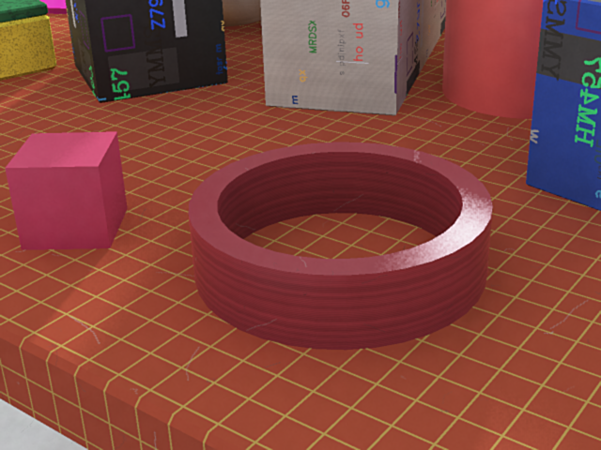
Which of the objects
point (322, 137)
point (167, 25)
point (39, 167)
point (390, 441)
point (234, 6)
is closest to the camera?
point (390, 441)

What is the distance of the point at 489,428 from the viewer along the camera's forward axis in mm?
215

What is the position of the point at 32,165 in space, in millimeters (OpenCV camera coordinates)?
(-88, -20, 290)

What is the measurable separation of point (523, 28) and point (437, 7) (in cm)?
12.2

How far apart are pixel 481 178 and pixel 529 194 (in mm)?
21

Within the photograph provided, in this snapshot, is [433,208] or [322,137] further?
[322,137]

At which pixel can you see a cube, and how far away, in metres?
[68, 190], 0.293 metres

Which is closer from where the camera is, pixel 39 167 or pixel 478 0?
pixel 39 167

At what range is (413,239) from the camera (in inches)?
11.88

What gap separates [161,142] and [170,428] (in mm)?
188

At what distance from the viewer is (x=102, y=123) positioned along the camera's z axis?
0.411 meters

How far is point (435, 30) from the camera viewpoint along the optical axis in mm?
498

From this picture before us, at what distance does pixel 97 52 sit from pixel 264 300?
22.4cm

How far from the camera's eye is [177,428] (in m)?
0.222

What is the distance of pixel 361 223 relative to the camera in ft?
1.028

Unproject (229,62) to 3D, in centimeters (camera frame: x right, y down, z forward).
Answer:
(-3.9, -9.0, 49.0)

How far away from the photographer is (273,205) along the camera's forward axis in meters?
0.312

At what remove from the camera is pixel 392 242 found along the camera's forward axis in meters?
0.300
